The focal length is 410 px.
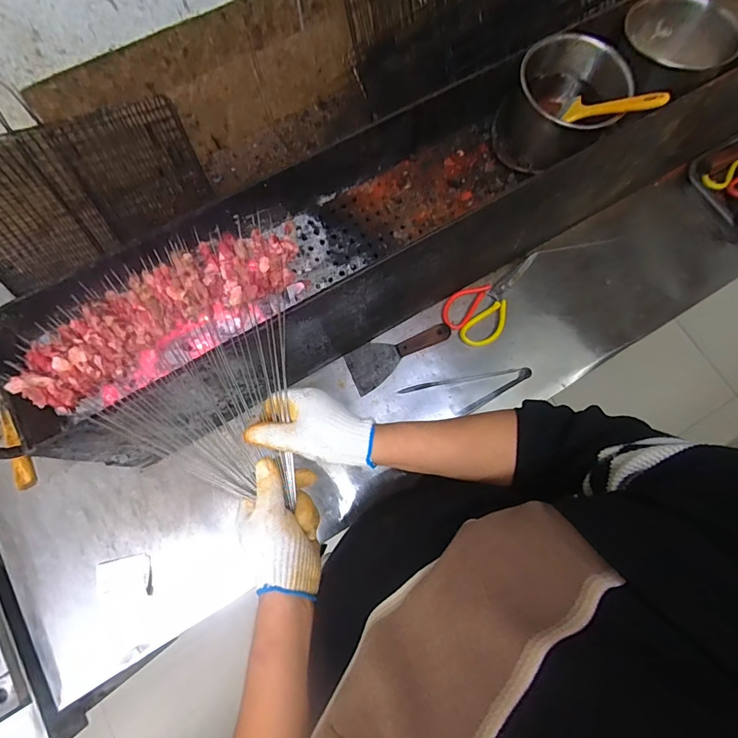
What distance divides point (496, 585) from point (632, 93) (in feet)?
2.333

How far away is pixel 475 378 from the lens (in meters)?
0.763

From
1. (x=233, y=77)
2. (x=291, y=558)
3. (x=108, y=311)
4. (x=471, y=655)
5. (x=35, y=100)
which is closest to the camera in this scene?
(x=471, y=655)

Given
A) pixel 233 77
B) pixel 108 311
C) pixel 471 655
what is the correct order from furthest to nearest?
pixel 233 77 → pixel 108 311 → pixel 471 655

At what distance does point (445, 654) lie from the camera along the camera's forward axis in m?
0.250

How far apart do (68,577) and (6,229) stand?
22.88 inches

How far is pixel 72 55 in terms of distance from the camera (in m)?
0.635

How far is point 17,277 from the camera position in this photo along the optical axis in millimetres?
760

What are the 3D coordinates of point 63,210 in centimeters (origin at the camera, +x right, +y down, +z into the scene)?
(-50.3, -26.1, 69.4)

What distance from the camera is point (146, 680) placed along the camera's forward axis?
134.5 cm

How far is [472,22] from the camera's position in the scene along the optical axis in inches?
33.59

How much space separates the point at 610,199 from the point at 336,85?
24.38 inches

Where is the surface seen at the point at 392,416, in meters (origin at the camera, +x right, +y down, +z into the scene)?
(0.043, 0.085, 0.735)

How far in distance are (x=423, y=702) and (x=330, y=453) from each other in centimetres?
23.6

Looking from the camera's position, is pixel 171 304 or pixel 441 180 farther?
pixel 441 180

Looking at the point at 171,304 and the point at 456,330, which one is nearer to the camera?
the point at 171,304

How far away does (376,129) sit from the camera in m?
0.591

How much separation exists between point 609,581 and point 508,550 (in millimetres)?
65

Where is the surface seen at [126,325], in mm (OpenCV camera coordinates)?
(-280, -50, 483)

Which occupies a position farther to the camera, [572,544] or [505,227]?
[505,227]

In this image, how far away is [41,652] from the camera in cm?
64.7

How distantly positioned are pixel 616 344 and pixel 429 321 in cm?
35.4

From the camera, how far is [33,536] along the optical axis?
0.682 m
